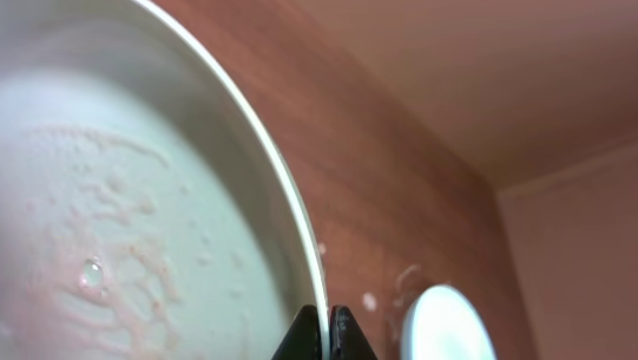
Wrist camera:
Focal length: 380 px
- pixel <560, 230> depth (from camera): 707 millimeters.
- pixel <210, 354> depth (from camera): 122 millimeters.
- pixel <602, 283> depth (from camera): 634 millimeters.
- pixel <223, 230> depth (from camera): 125 millimeters.
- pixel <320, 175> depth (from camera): 398 millimeters.
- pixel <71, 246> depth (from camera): 131 millimeters.
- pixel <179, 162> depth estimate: 126 millimeters.
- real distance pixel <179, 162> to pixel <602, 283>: 752 millimeters.
